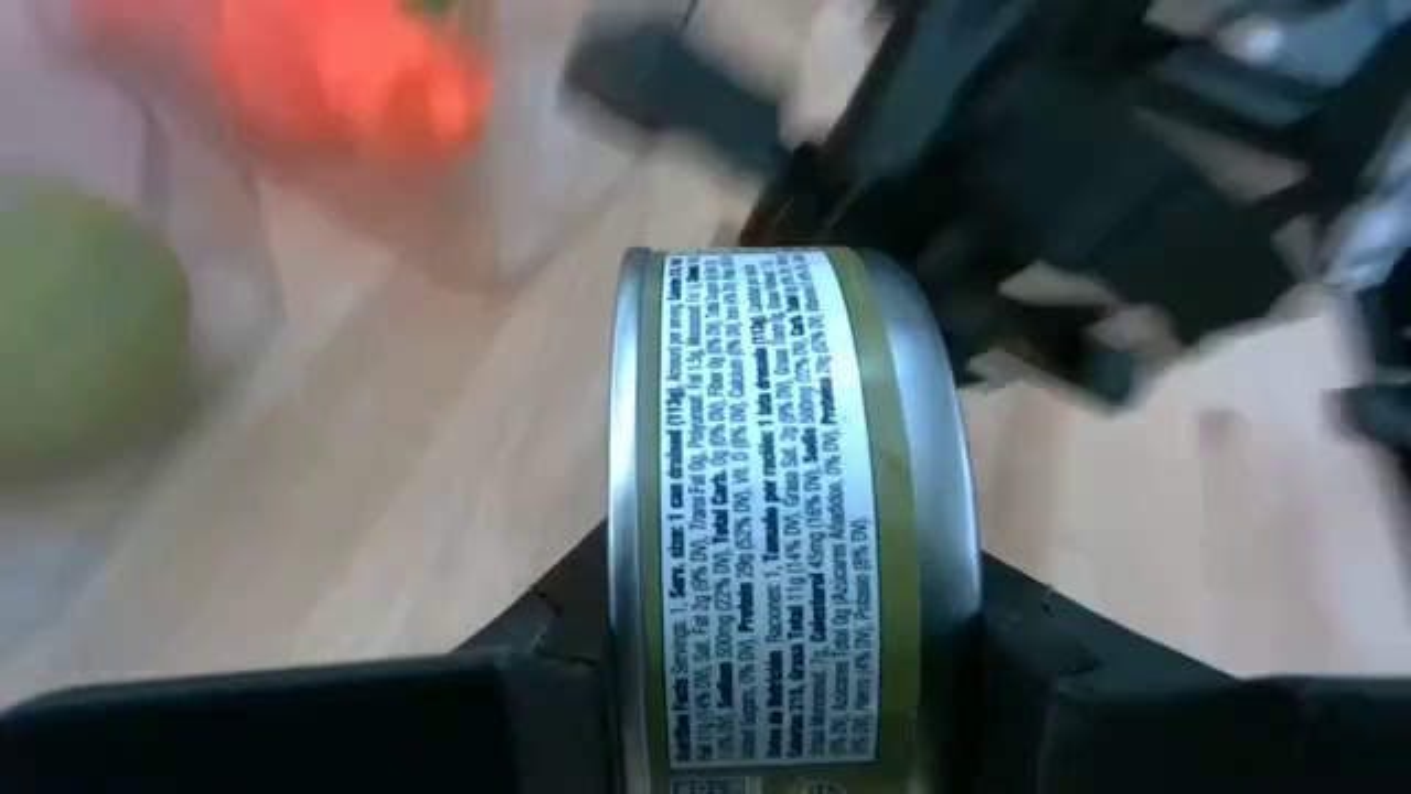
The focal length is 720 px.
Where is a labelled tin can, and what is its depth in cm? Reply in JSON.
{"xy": [796, 541], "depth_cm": 7.2}
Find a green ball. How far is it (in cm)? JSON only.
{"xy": [95, 294], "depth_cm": 17.3}
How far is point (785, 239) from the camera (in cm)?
18.6
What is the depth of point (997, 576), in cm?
8.0
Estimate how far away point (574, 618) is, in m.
0.070
